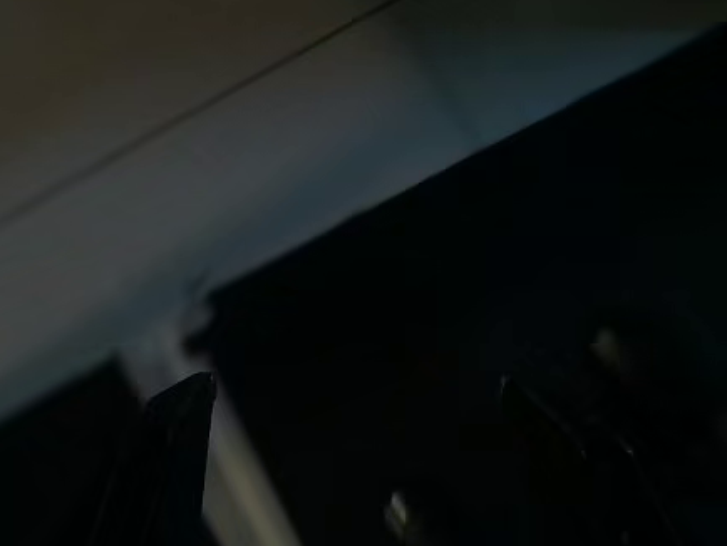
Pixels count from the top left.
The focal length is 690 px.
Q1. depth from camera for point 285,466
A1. approximately 0.654 m

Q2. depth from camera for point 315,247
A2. approximately 0.683 m

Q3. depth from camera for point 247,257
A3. approximately 0.680 m

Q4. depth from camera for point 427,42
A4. approximately 0.756 m

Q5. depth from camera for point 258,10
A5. approximately 0.759 m

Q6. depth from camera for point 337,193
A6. approximately 0.701 m

